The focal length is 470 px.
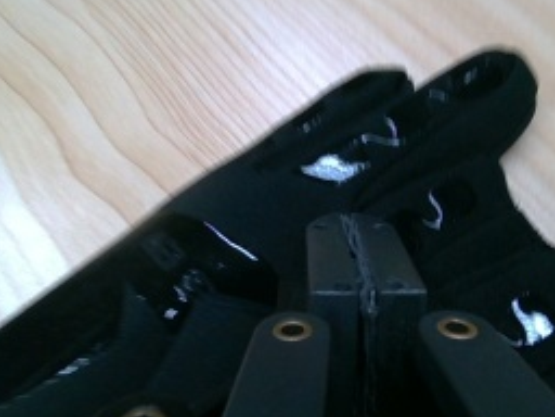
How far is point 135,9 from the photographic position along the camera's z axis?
17.3 cm

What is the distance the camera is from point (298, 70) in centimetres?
15.4

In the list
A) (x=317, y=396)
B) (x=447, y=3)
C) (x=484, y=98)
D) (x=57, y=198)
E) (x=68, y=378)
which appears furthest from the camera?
(x=447, y=3)

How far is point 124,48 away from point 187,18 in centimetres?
2.4

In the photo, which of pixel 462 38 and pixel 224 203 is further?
pixel 462 38

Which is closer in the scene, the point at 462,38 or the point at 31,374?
the point at 31,374

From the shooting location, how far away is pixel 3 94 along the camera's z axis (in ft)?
0.527

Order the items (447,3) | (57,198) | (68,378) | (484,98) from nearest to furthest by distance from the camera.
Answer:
(68,378)
(484,98)
(57,198)
(447,3)

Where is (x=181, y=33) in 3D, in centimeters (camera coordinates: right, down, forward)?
(-3.3, -6.0, 16.6)

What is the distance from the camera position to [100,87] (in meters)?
0.158

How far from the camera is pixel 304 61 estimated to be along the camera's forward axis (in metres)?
0.156

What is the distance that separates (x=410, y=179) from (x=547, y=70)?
73 mm

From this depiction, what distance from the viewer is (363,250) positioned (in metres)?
0.085

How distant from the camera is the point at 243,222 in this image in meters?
0.108

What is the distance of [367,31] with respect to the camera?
6.28 inches

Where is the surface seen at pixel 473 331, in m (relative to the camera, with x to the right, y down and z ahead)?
(0.028, 0.018, 0.066)

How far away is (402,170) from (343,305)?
0.172 ft

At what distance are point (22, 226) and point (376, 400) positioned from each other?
113mm

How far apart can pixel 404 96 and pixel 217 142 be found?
0.056 meters

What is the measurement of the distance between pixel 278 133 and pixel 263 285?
1.78 inches

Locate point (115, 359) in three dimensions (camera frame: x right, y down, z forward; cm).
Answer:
(-3.2, 3.0, 9.5)

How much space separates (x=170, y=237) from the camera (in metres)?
0.107

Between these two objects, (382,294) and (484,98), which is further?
(484,98)
